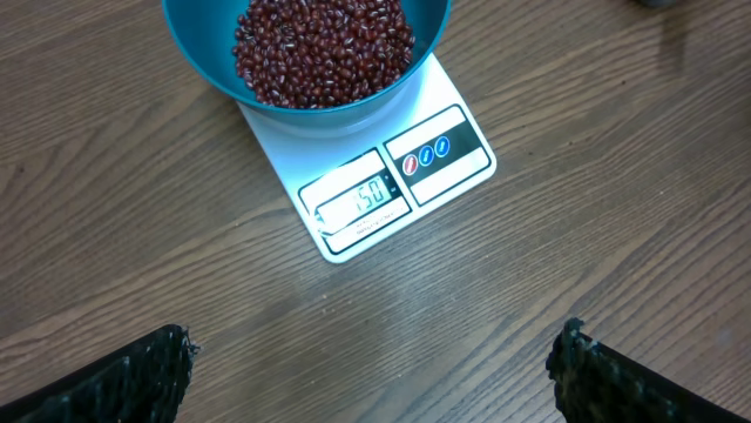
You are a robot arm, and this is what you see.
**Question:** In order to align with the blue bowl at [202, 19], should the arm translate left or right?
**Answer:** Left

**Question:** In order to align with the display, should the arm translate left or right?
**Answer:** Left

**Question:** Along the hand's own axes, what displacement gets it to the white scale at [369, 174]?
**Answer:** Left 6 mm / down 29 mm / forward 200 mm

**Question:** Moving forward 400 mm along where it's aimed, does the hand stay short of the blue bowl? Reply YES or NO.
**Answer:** NO

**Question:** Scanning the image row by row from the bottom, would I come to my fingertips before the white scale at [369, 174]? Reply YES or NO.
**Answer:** YES

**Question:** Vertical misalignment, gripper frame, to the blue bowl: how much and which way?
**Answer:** Up 77 mm

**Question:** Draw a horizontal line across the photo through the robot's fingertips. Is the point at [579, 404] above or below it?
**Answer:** Below

